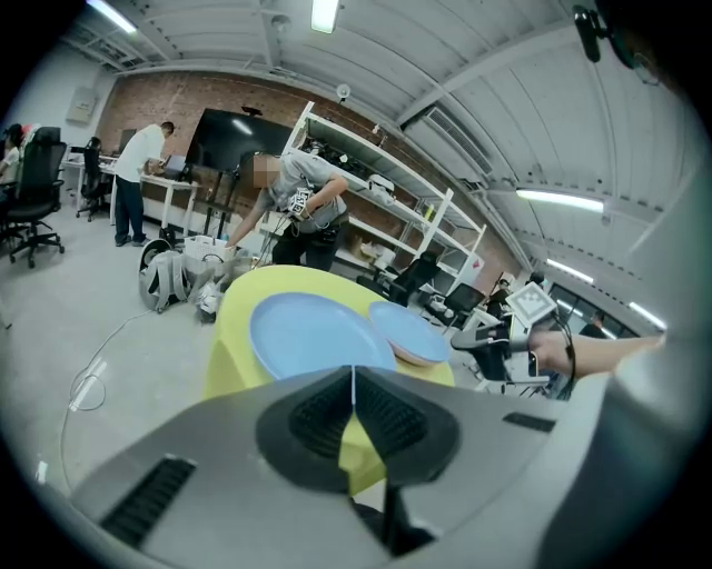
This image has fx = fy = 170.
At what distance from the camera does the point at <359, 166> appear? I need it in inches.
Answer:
roughly 63 in
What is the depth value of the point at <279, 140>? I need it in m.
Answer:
roughly 1.37 m
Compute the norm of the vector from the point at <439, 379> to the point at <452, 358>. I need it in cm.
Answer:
roughly 220 cm
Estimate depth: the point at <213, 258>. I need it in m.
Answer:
roughly 0.95 m
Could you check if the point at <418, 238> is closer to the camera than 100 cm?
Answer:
nope
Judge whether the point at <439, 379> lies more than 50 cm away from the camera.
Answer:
nope
